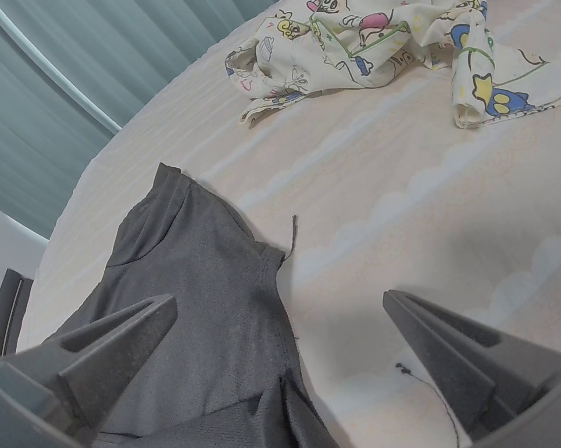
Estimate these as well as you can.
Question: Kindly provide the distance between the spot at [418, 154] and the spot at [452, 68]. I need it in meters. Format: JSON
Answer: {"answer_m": 0.105}

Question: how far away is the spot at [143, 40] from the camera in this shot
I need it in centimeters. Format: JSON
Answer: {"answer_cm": 87.9}

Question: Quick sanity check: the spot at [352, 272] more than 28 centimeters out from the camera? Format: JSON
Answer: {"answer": false}

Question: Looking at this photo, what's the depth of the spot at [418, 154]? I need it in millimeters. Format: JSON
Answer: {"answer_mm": 132}

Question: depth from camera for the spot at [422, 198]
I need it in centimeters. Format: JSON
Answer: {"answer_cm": 12.1}

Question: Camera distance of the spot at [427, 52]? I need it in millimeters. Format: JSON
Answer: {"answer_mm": 144}

